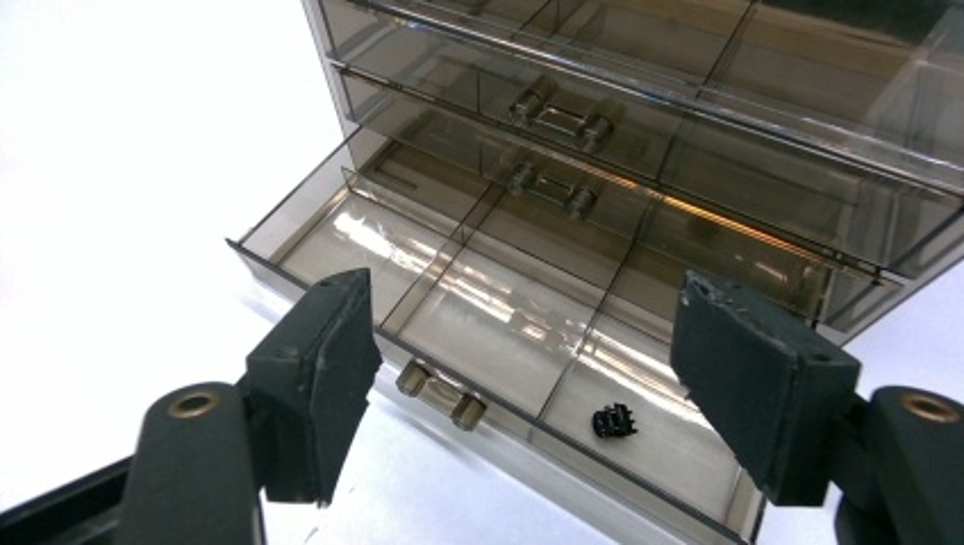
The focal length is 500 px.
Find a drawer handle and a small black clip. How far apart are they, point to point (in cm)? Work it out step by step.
Drawer handle: at (419, 382), depth ≈ 18.5 cm
Small black clip: at (610, 418), depth ≈ 18.4 cm
Gap in the image plane ≈ 7.2 cm
Depth gap = 18.5 - 18.4 = 0.1 cm
Distance = sqrt(gap in the image plane^2 + depth gap^2) = sqrt(7.2^2 + 0.1^2) = 7.2 cm
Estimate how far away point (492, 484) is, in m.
0.181
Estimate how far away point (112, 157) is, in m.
0.284
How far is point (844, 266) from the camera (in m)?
0.151
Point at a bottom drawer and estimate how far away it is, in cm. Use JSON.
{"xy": [508, 309], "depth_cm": 22.1}
